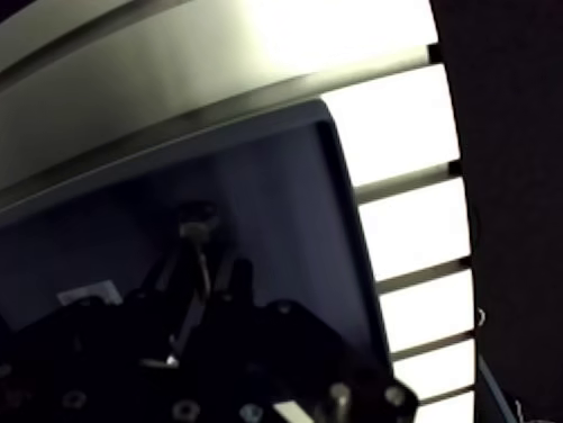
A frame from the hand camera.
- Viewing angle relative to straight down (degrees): 26°
